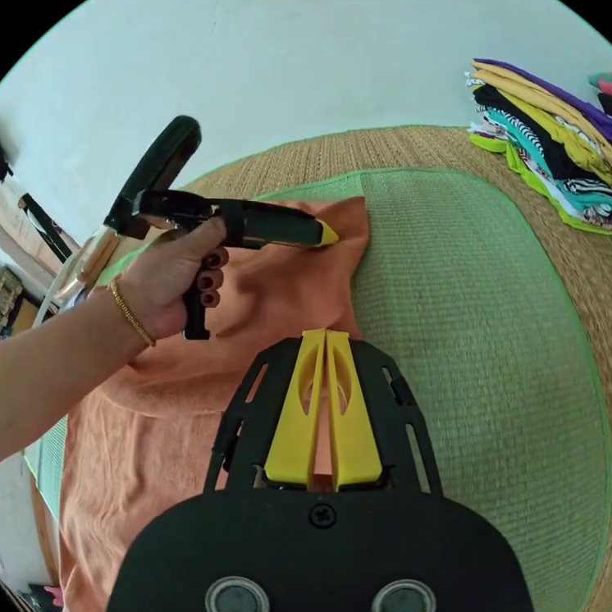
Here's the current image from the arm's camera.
Operator: Is the surface at (285,164) farther from the camera than the surface at (400,270), or is it the other way around?
Robot: surface at (285,164)
Operator: Say the depth of the surface at (380,235). In m, please.
Robot: 0.261
Operator: Tell me the distance from the camera to the surface at (388,339). In m, please.
Robot: 0.190
Operator: Which sits in front relative to the camera, the surface at (410,325) or the surface at (426,204)?
Robot: surface at (410,325)
Operator: What is the true 3D distance from the surface at (285,164) to the surface at (410,325), in m?
Robot: 0.462
Operator: Need depth of the surface at (267,188) from the camera. In m, please.
Robot: 0.434
